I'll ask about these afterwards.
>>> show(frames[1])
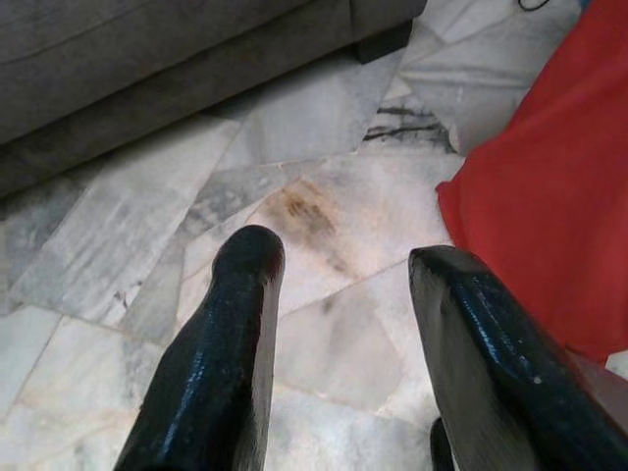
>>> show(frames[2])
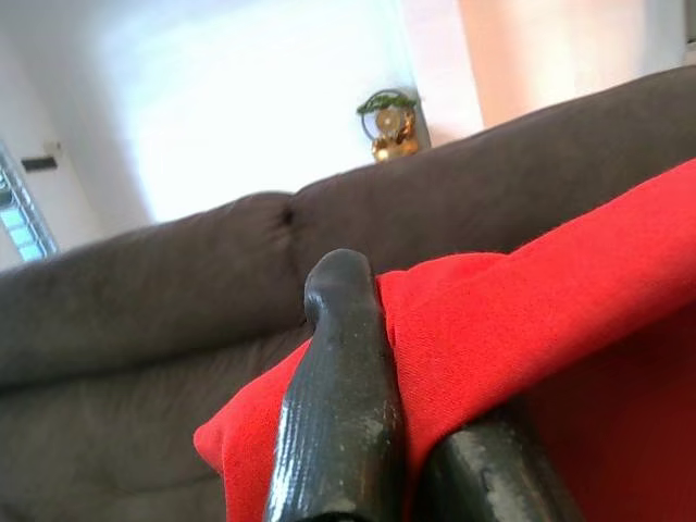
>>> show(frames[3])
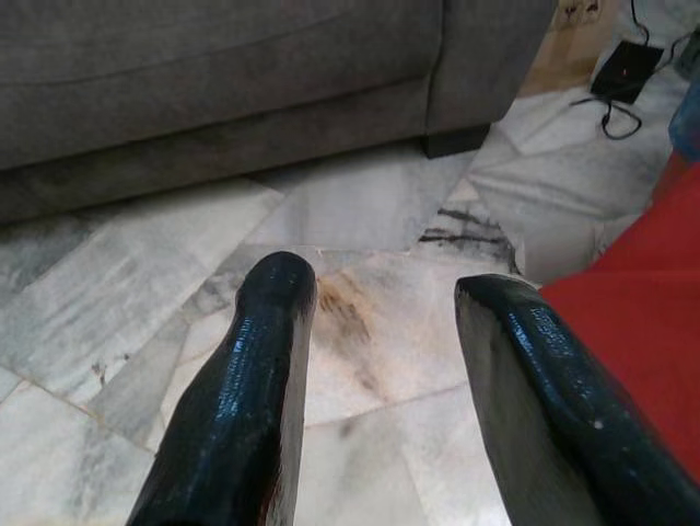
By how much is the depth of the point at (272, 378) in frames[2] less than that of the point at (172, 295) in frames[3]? 71.3 cm
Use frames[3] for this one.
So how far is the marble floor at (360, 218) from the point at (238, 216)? Approx. 24.9 cm
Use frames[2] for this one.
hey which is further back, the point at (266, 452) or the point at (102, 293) The point at (102, 293)
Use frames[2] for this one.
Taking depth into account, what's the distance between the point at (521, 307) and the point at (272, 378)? Approx. 5.0 cm
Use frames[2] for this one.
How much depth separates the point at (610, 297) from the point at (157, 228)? Approx. 66.1 cm
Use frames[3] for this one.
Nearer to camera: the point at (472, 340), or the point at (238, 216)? The point at (472, 340)
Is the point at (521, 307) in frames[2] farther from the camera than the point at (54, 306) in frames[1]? No
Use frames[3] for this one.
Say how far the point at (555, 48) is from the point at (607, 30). Approx. 12.9 cm
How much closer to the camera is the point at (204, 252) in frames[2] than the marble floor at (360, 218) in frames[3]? 20.4 cm
